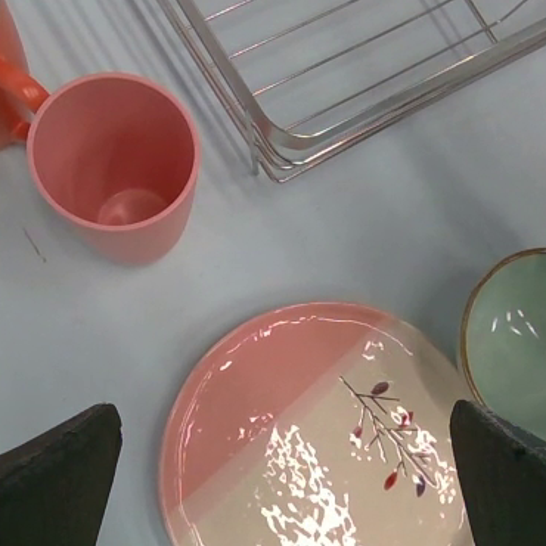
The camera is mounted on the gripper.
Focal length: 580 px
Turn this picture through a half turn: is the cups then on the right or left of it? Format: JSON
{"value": "right"}
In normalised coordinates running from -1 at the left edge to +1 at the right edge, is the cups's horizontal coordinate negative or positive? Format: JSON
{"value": "negative"}
